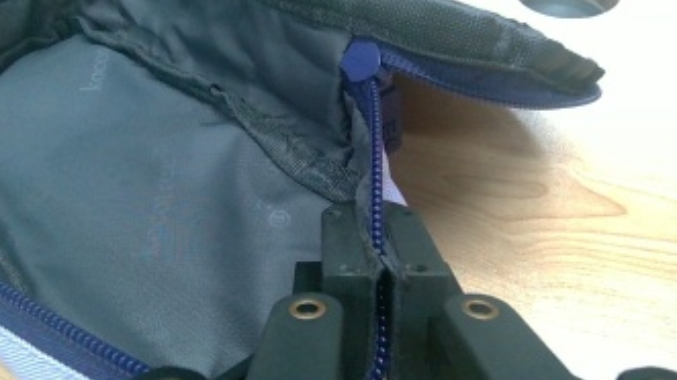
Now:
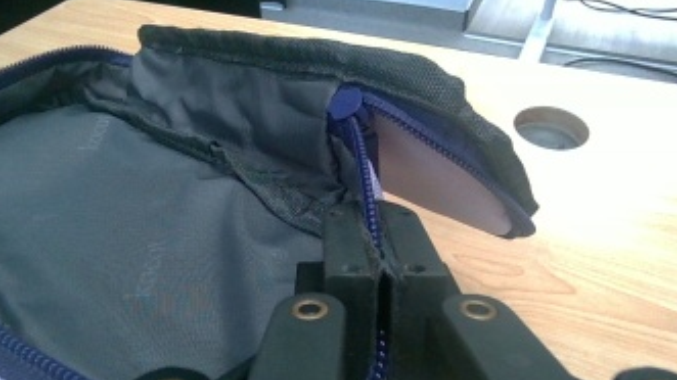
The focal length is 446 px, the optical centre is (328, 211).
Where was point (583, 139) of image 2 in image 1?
[611, 4]
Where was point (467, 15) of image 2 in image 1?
out of view
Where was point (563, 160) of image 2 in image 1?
[588, 32]
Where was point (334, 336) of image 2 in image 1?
on the gripper
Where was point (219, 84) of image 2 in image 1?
moved
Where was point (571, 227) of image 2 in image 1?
[609, 121]
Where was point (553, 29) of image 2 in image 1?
out of view
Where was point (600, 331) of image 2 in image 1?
[668, 266]
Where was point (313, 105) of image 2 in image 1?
moved
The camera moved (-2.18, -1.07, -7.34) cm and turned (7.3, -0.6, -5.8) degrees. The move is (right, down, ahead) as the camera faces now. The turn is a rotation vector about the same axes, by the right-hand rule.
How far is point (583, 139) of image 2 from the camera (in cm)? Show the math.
In image 1: (611, 4)
Lens distortion: small
Corrected for the turn = (611, 4) rotated by (-7.3, 0.6, 5.8) degrees = (621, 96)
Parallax in y = 96 - 139 = -43 px
Pixels from centre = 96 - 211 = -115 px
Depth = (focal length * move down - pixels from centre * move ahead) / parallax = (446 * (-1.07) - (-115) * (-7.34)) / (-43) = (-477.22 - 844.1) / (-43) = -1321.32 / (-43) = 30.7 cm
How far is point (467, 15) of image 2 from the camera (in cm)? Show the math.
In image 1: out of view, so can't triangulate
Estimated depth ~ 169.6 cm
